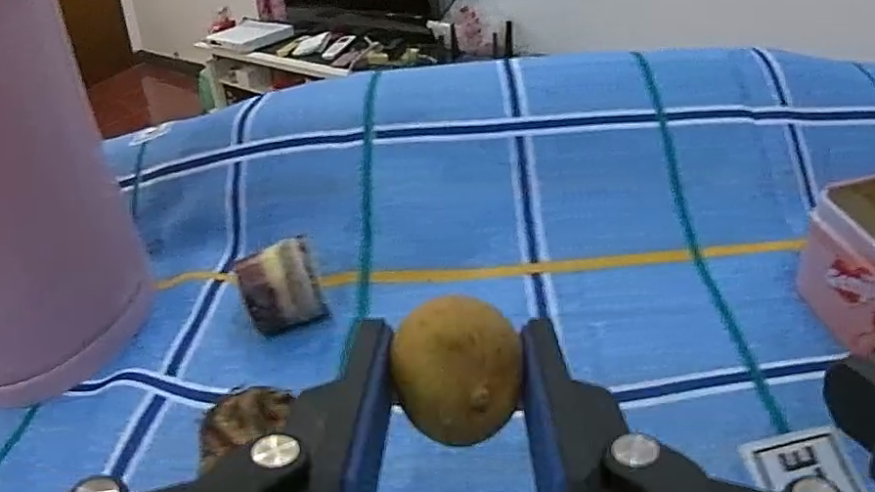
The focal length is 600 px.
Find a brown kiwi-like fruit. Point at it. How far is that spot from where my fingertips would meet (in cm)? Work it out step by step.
Where the fingertips would meet: pixel (454, 344), depth ≈ 13.1 cm
Brown kiwi-like fruit: pixel (453, 350), depth ≈ 10.3 cm
Forward = object depth - fingertip depth = 10.3 - 13.1 = -2.8 cm
Right of the fingertips ≈ 0.0 cm
Down from the fingertips ≈ -0.6 cm
Straight-line distance = sqrt(forward^2 + right^2 + down^2) = sqrt((-2.8)^2 + 0.0^2 + (-0.6)^2) = 2.9 cm
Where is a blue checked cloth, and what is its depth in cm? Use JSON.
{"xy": [556, 187], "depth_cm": 29.6}
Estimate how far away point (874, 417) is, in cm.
9.1
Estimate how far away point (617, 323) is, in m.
0.236
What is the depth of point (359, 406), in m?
0.089
